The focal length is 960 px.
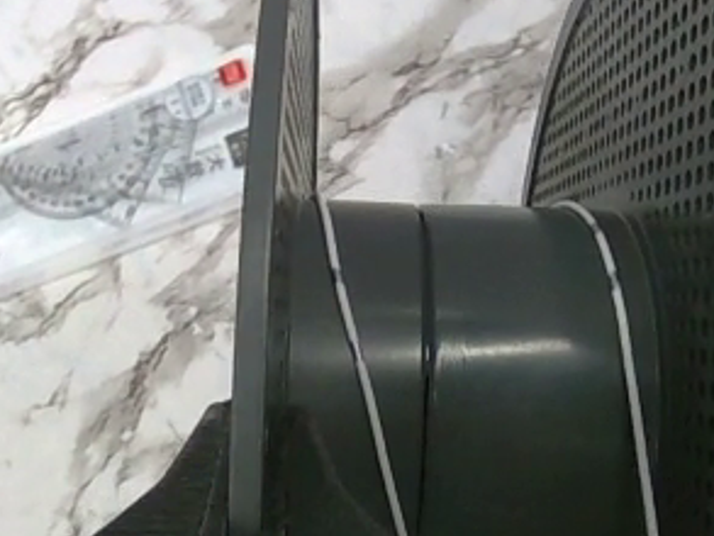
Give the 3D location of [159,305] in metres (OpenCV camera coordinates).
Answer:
(-0.096, 0.019, 0.462)

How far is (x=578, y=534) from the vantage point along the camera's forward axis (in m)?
0.158

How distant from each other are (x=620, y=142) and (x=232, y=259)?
0.315m

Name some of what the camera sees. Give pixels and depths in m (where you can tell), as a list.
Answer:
- thin white cable (361, 376)
- black two-flanged spool (493, 391): 0.157 m
- bagged protractor (103, 171): 0.481 m

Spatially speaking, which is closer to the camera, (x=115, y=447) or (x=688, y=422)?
(x=688, y=422)

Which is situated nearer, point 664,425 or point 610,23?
point 664,425

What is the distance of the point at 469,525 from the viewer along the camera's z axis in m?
0.157

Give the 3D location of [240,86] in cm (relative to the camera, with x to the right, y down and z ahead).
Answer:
(-5.9, -9.1, 48.3)

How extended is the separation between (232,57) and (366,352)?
0.358 metres

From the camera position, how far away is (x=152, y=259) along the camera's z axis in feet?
1.537

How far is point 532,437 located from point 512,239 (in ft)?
0.119

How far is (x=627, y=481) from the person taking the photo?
156mm

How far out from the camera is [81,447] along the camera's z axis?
1.463 feet

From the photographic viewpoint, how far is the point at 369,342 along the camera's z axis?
0.159 meters

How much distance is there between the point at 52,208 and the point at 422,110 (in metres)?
0.193

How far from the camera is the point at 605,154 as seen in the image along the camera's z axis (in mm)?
176

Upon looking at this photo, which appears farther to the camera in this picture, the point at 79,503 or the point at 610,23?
the point at 79,503

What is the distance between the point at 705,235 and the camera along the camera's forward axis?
137 mm
